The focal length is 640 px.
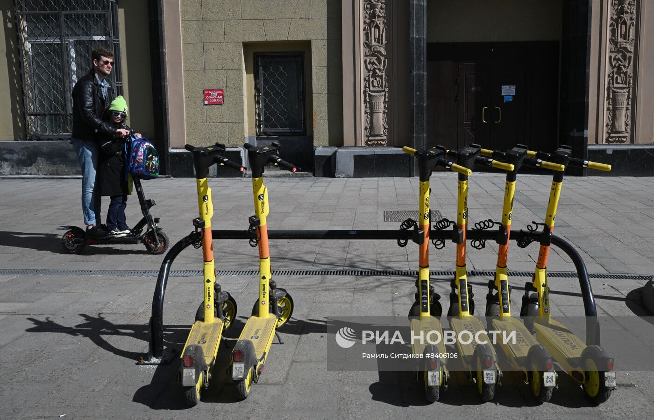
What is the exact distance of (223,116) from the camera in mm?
13094

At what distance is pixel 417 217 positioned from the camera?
8672mm

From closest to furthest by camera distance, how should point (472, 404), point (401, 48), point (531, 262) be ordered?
1. point (472, 404)
2. point (531, 262)
3. point (401, 48)

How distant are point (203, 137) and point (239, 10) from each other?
2.67m

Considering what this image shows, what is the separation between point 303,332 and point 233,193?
653 centimetres

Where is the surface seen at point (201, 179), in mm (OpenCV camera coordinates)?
(-791, -189, 4012)

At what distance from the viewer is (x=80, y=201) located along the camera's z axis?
1031 centimetres

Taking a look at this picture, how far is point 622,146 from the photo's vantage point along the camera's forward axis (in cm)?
1235

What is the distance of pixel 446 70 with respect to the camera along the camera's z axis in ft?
43.9

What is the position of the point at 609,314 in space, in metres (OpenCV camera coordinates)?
(2.18, 0.80, 4.92)

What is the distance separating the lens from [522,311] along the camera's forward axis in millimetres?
4234

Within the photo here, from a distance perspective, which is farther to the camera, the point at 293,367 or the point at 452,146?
the point at 452,146

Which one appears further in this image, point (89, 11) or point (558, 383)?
point (89, 11)

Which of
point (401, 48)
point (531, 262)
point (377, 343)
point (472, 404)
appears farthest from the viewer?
point (401, 48)

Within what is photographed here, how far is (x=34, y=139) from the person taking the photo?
44.5 ft

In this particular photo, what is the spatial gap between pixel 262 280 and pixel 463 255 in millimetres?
1314

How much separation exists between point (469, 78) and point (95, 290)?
9.83 meters

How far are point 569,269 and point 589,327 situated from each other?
2.51m

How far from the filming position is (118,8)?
1300cm

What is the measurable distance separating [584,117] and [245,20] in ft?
22.7

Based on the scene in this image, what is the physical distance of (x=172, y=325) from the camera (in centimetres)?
479

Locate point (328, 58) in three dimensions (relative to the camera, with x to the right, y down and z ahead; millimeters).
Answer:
(33, -3028, 12711)

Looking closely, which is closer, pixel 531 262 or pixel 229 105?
pixel 531 262
